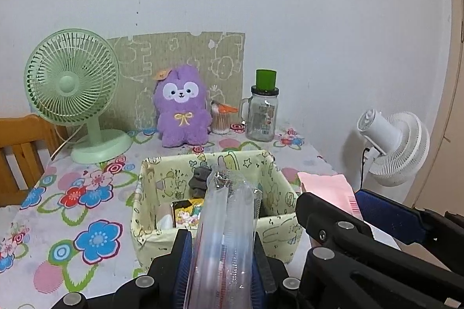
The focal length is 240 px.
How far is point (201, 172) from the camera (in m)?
0.341
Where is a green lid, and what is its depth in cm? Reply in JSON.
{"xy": [266, 80], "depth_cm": 55.1}
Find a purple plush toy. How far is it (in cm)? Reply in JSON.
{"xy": [179, 112], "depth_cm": 57.2}
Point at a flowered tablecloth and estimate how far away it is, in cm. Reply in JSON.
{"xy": [56, 238], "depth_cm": 33.3}
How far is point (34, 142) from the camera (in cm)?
63.7
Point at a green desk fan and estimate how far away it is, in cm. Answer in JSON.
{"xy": [72, 85], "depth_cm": 38.9}
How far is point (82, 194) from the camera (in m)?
0.433
